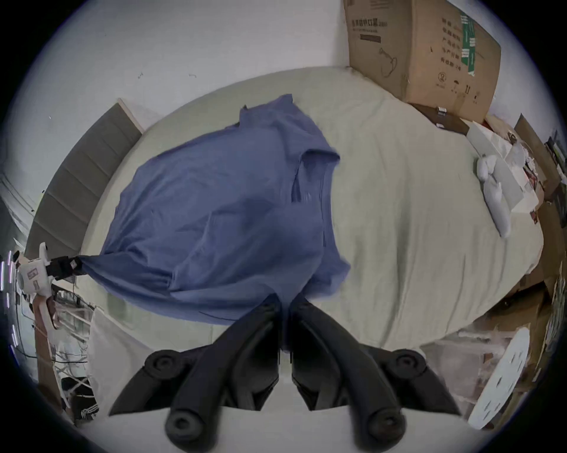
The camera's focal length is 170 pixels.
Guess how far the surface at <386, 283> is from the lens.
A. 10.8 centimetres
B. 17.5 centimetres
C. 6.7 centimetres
B
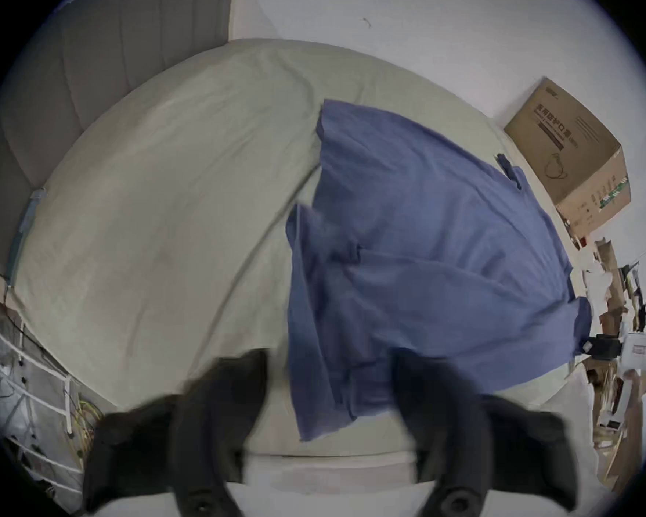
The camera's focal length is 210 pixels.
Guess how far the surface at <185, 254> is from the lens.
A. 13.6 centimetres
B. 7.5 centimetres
A
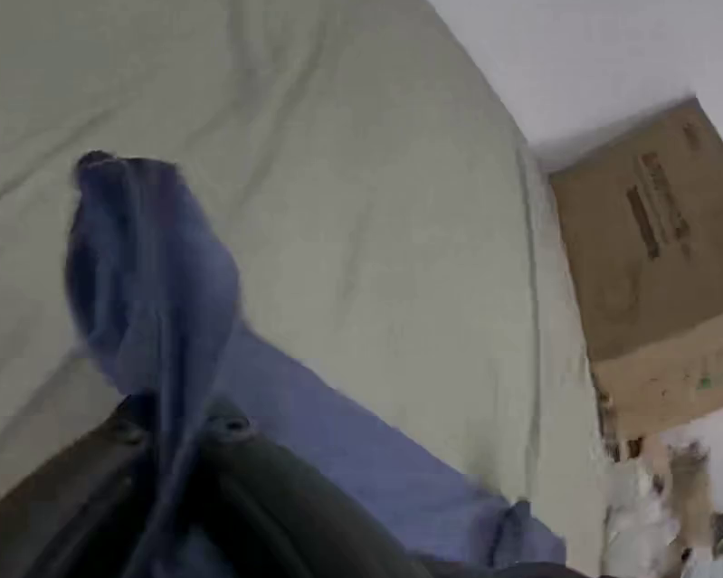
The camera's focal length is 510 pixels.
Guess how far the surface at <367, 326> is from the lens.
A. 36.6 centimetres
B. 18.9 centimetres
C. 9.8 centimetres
A
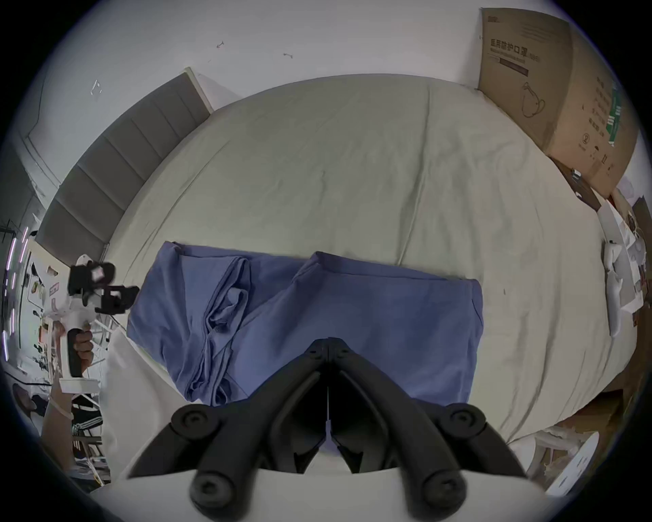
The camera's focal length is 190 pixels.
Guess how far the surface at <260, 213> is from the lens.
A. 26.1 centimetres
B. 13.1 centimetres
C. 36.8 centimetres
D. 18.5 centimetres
A
